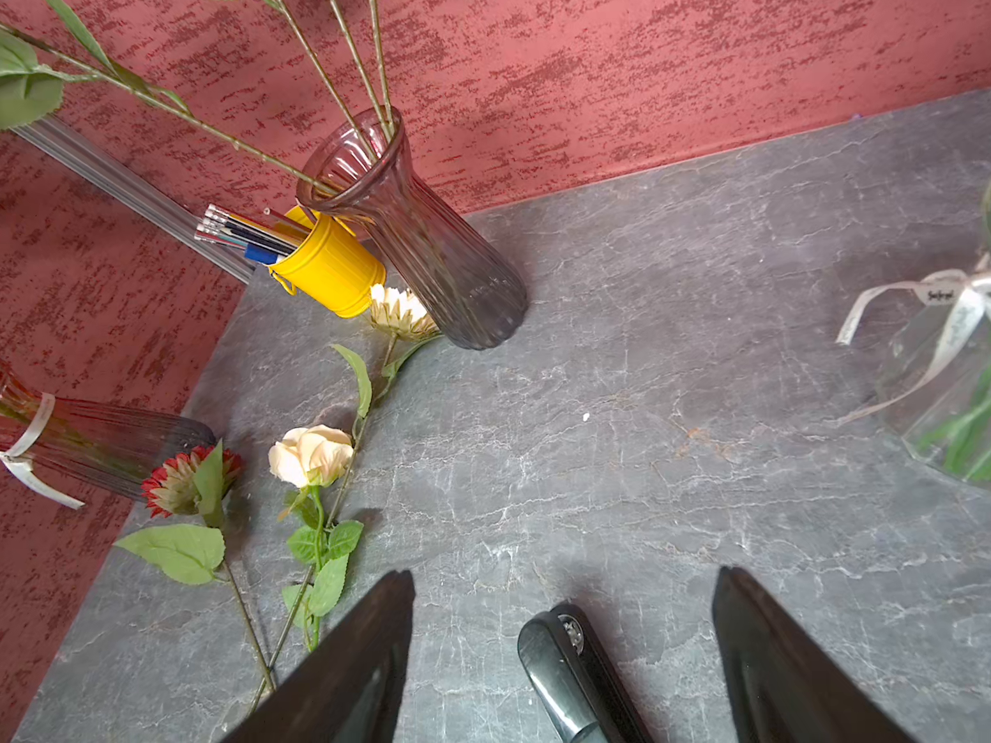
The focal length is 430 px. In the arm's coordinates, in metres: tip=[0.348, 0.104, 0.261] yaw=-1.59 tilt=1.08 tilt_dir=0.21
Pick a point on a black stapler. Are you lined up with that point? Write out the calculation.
Black stapler: pixel (576, 674)
Where the gripper would land if it went straight down: (705, 631)
Offset right in the picture ≈ -0.071 m
Offset up in the picture ≈ -0.021 m
Picture right, in the arm's axes = (cos(yaw), sin(yaw)) = (cos(-1.59), sin(-1.59)) = (-0.019, -1.000)
Picture up, in the arm's axes = (-sin(yaw), cos(yaw)) = (1.000, -0.019)
Move = offset right × picture right + offset up × picture up = -0.071 × (-0.019, -1.000) + (-0.021) × (1.000, -0.019) = (-0.020, 0.071) m
Goal = tip + move = (0.348, 0.104) + (-0.020, 0.071) = (0.328, 0.175) m
Distance to move = √((-0.020)² + 0.071²) = 0.074 m
Lined up (within 0.02 m)? 0.074 ≥ 0.02, so no
